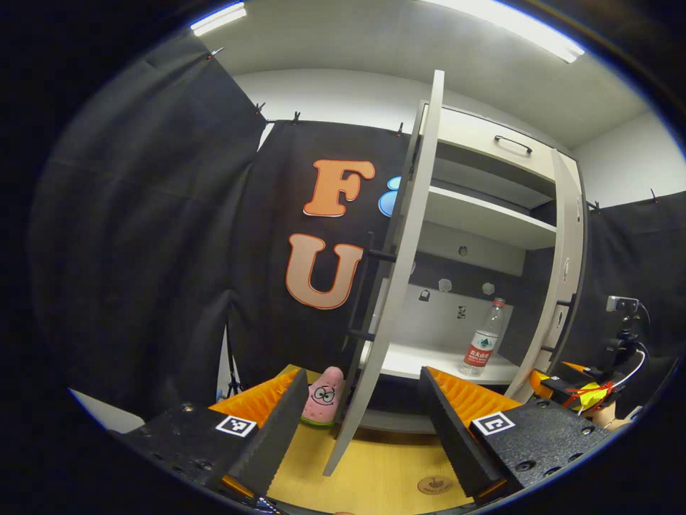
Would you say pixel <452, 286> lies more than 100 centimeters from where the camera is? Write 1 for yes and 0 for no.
0

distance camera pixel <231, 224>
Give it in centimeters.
Roughly 86.3 centimeters from the viewpoint.

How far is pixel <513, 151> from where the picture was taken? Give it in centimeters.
The camera is 40.8 centimeters from pixel <513, 151>.

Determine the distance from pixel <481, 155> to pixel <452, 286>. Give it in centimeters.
About 46.7 centimeters, straight-line.

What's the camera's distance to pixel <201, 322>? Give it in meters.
Looks like 0.722 meters.

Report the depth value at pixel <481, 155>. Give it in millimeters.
It's 445 millimeters away.

